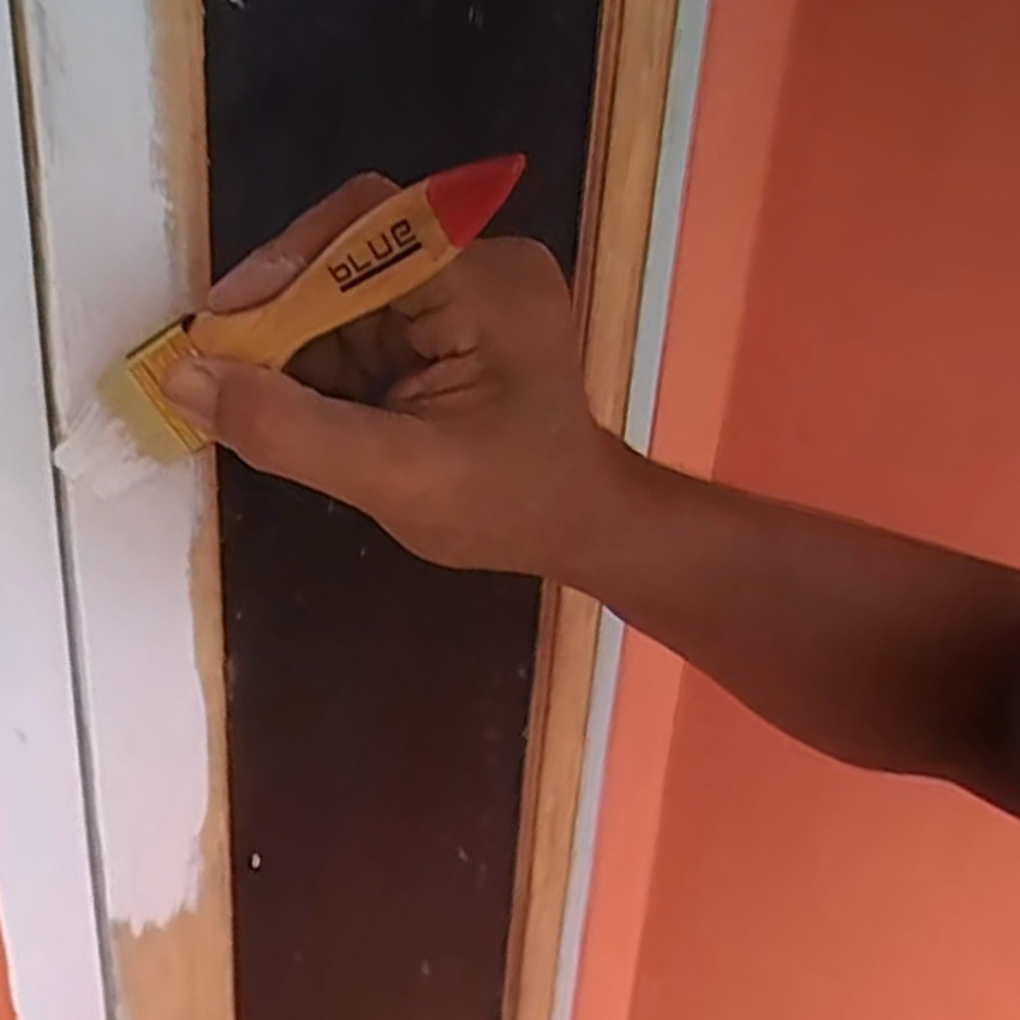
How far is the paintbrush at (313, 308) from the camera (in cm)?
25.1
